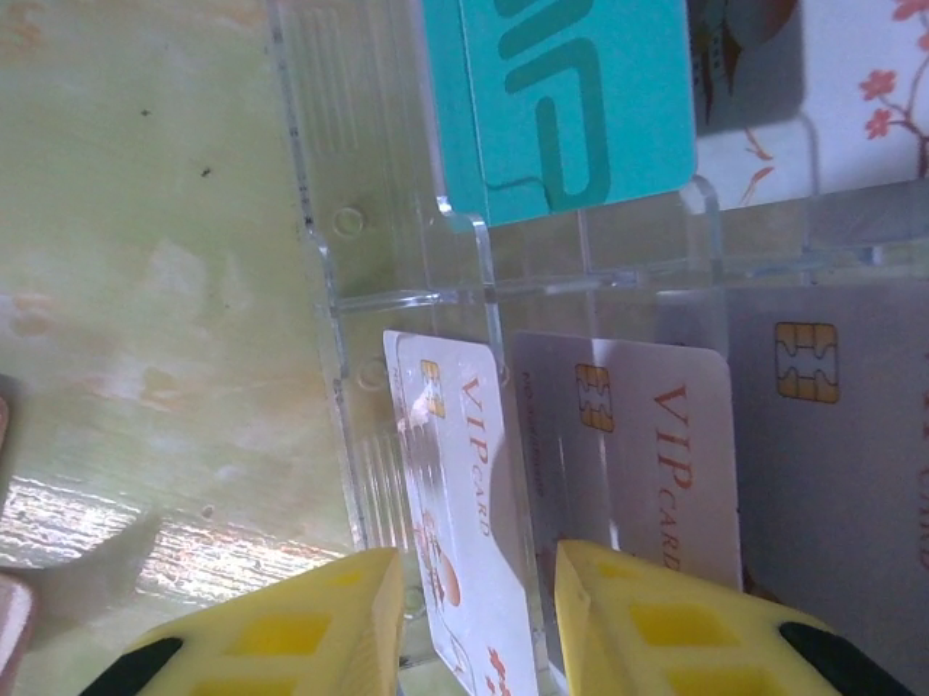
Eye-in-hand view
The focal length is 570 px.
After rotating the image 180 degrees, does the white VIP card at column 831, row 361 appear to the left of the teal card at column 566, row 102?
Yes
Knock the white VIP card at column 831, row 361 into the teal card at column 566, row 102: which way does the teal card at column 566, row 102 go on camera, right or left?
Left
